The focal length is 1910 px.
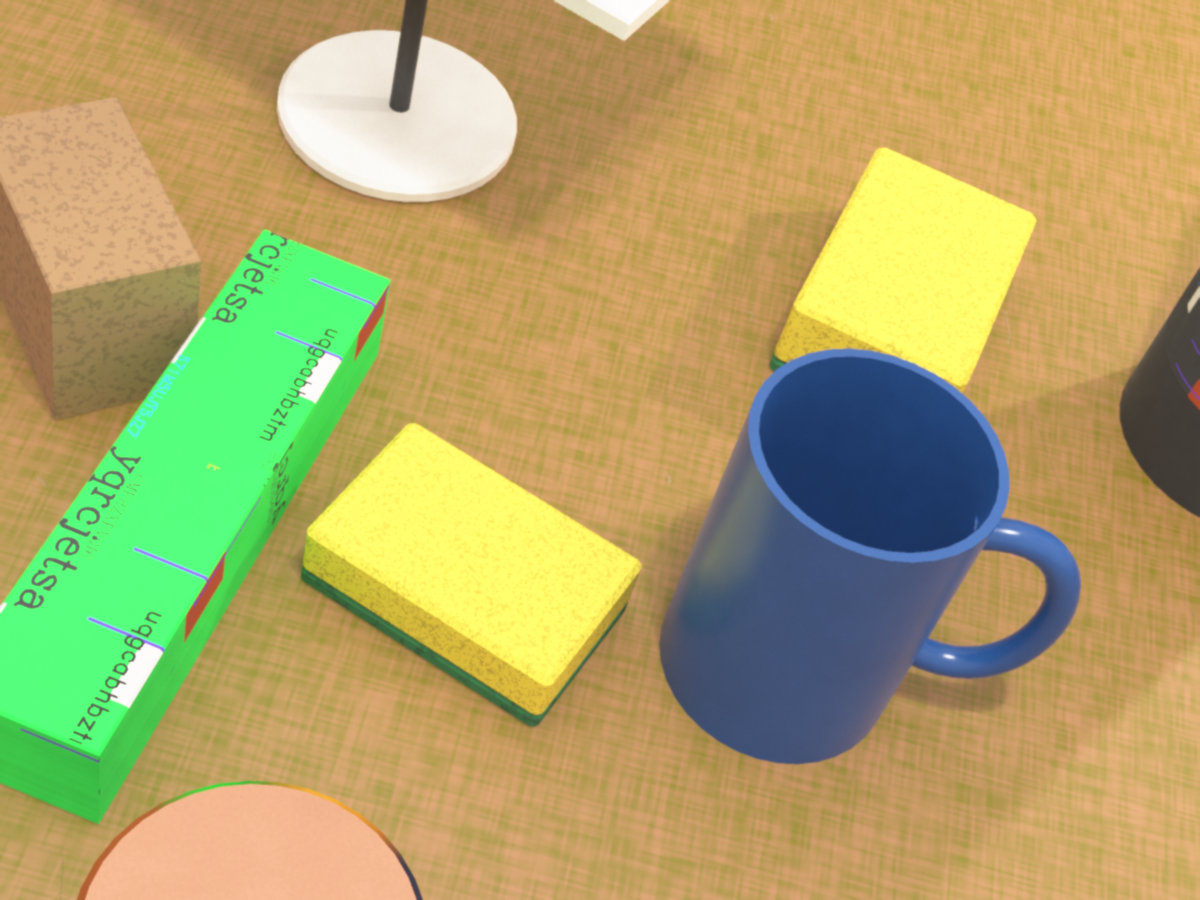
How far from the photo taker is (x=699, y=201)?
0.734m

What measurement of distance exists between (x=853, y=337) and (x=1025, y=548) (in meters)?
0.142

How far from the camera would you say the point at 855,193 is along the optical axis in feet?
2.306

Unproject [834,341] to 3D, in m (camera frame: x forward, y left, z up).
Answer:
(0.662, -0.081, 0.038)

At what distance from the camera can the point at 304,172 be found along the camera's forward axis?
27.54 inches

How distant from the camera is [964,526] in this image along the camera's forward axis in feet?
1.805

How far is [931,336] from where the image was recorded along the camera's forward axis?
0.662 metres

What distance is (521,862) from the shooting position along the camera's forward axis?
0.544m

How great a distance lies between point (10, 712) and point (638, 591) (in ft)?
0.665

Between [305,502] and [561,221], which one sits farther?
[561,221]

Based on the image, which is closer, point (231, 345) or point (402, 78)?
point (231, 345)

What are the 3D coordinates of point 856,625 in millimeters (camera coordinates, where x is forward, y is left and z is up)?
(524, -70, -48)

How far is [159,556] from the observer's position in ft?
1.760

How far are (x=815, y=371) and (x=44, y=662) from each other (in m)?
0.227

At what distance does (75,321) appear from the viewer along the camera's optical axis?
22.65 inches

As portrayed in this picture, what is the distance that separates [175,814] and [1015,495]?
351mm

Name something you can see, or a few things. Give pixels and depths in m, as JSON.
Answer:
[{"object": "box", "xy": [177, 520], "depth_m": 0.545}]

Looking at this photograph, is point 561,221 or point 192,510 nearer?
point 192,510
